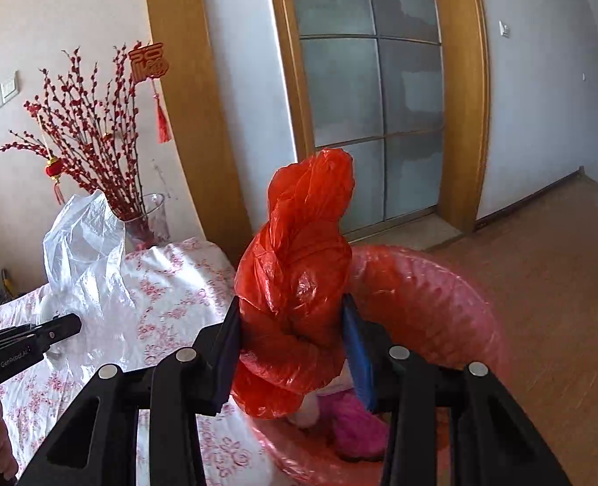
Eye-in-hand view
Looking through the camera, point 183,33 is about 53.2 centimeters away.
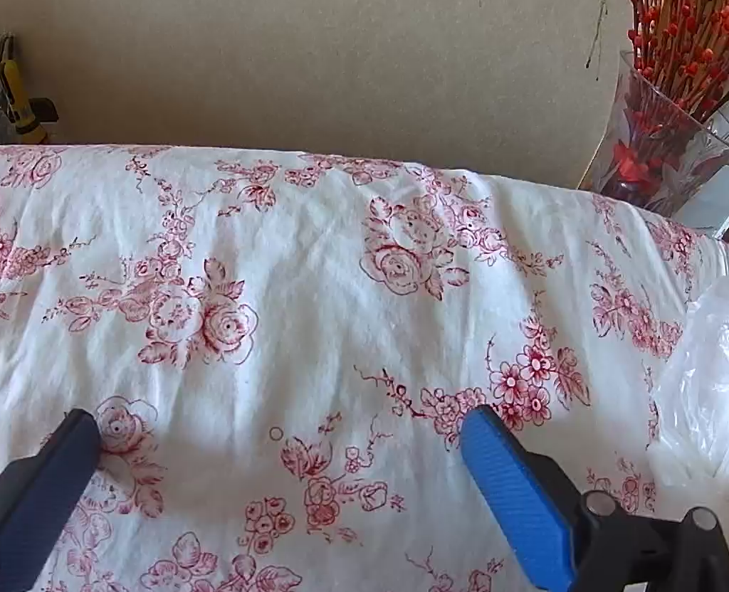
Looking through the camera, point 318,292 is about 13.1 centimeters away.
